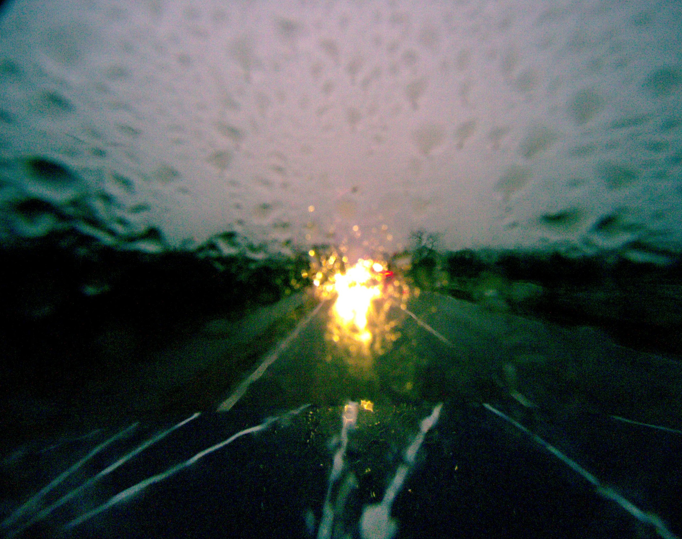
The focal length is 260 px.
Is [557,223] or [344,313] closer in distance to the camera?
[557,223]

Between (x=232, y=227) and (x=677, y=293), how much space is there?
3416 inches

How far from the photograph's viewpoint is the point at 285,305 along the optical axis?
48.6 feet

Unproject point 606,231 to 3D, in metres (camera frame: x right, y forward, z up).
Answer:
(38.19, 35.78, 5.48)

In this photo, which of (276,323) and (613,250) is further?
(613,250)

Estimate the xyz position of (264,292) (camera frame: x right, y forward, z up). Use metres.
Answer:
(-5.72, 19.52, -1.75)

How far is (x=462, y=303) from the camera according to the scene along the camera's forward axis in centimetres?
1357

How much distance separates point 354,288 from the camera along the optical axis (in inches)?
939

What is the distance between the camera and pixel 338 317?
9.41 meters

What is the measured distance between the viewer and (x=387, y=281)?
3051 cm

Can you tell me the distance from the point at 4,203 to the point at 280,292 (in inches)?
870

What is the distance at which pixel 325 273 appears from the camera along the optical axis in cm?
6060

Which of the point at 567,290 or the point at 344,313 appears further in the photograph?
the point at 567,290

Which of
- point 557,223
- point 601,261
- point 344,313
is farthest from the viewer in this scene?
point 601,261

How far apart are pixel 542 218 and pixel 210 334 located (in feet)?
28.7

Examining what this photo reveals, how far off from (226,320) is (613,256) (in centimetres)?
5246

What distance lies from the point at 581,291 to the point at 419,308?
263 inches

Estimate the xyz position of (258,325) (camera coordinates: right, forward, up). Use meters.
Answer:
(-2.92, 9.27, -1.97)

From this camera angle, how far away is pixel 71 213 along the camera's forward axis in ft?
79.0

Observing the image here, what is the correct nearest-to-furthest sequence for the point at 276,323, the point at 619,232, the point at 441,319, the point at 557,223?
the point at 557,223 → the point at 441,319 → the point at 276,323 → the point at 619,232

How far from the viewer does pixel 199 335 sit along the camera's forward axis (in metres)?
8.22

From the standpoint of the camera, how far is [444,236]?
53604mm

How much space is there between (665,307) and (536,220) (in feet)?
77.9
